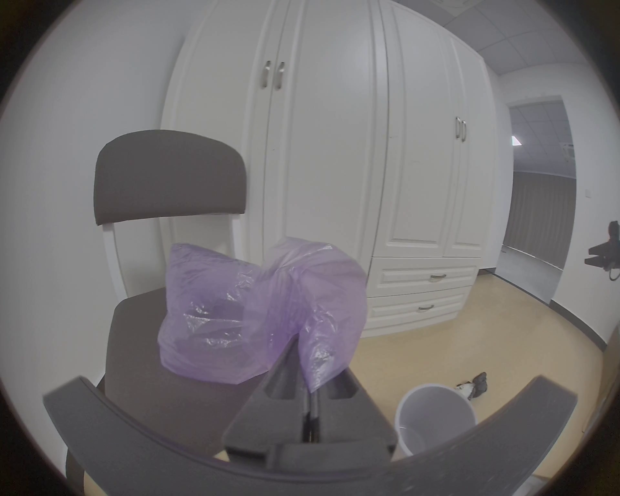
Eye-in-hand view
The nearer to the camera, of the point at 297,159 and the point at 425,245, is the point at 297,159.
From the camera's viewpoint, the farther of the point at 238,155 and the point at 387,254 is the point at 387,254.
The photo places the point at 414,377 at a depth of 20.4 inches.
From the viewpoint of this photo, the point at 273,200 is 20.1 inches away.
